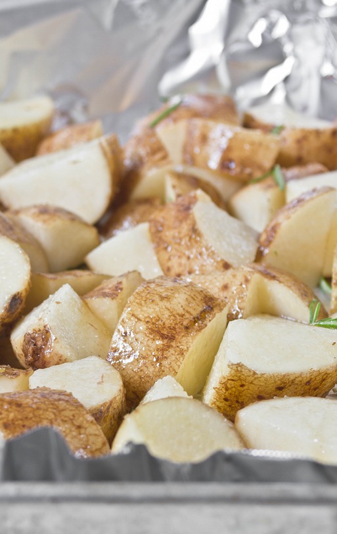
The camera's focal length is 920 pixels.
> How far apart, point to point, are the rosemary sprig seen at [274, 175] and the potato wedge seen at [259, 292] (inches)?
It's about 3.6 in.
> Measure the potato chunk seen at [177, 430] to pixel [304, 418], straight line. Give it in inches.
Best guess: 1.5 in.
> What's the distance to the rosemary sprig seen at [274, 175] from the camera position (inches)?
Maybe 15.6 in.
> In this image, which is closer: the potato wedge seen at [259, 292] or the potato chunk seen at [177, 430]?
That would be the potato chunk.
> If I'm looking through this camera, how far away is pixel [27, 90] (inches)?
Somewhere near 20.5 in.
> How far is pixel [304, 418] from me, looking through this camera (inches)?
Maybe 10.3 in.
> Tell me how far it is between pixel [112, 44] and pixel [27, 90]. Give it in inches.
Just about 2.2 in.
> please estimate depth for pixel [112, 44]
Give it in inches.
20.6 in or so.
